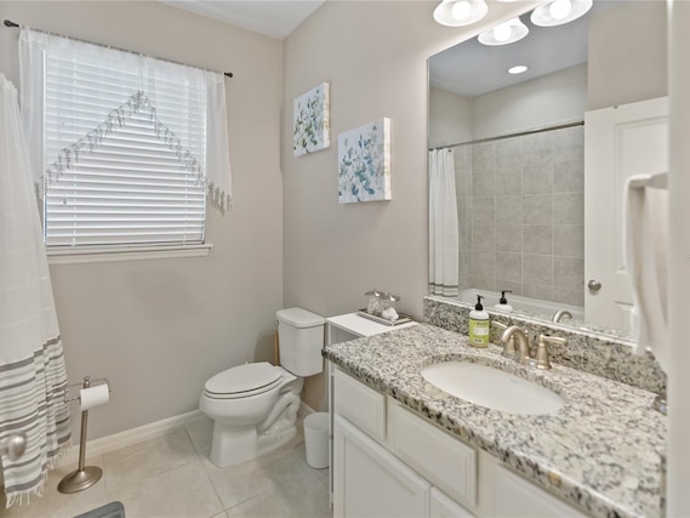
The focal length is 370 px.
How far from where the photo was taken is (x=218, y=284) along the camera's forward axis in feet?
8.16

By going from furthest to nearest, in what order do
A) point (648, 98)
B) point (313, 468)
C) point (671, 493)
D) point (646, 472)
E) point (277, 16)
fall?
point (277, 16)
point (313, 468)
point (648, 98)
point (646, 472)
point (671, 493)

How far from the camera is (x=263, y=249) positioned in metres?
2.68

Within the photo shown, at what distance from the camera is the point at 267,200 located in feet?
8.76

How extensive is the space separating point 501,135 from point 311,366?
1.58m

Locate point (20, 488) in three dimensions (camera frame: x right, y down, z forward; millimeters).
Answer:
(-1348, 950, 1501)

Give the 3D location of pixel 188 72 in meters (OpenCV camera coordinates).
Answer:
(-0.98, -1.17, 2.29)

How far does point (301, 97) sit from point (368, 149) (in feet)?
2.72

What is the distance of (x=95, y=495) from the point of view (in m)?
1.80

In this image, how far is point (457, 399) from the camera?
0.99m

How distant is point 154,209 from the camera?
2252 millimetres

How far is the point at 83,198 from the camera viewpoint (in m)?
2.03

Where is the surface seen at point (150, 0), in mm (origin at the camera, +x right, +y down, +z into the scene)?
(-1165, -1549, 2184)

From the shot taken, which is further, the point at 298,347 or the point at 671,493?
the point at 298,347

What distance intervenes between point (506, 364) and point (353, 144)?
1336mm

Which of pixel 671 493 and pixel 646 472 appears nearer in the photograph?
pixel 671 493

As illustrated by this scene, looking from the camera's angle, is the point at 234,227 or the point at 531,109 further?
the point at 234,227

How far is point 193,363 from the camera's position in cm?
242

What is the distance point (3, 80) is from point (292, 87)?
1.58 meters

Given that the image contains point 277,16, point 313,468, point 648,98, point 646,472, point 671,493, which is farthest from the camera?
point 277,16

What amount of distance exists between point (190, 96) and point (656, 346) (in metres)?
2.57

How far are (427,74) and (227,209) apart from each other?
152cm

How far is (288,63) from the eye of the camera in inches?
104
